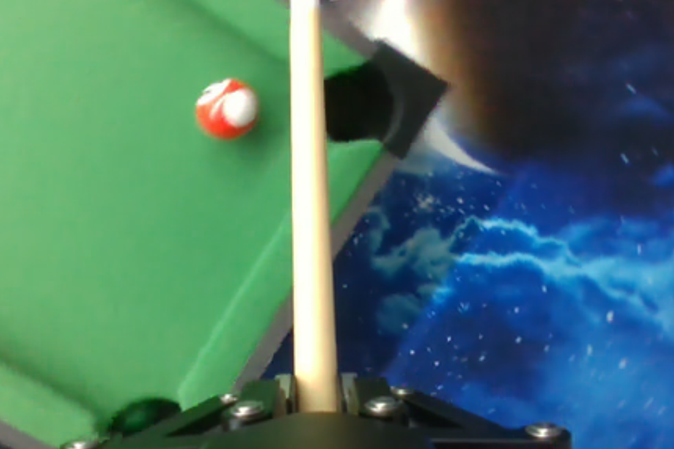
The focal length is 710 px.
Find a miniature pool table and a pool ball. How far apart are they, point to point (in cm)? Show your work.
Miniature pool table: at (8, 153), depth: about 30.9 cm
Pool ball: at (227, 109), depth: about 29.3 cm
Gap across the image: about 9.8 cm
Depth gap = 30.9 - 29.3 = 1.6 cm
Distance = sqrt(gap across the image^2 + depth gap^2) = sqrt(9.8^2 + 1.6^2) = 9.9 cm
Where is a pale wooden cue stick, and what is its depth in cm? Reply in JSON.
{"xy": [310, 167], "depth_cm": 18.4}
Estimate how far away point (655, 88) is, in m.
0.39
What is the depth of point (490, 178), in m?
0.39
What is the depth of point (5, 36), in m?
0.30
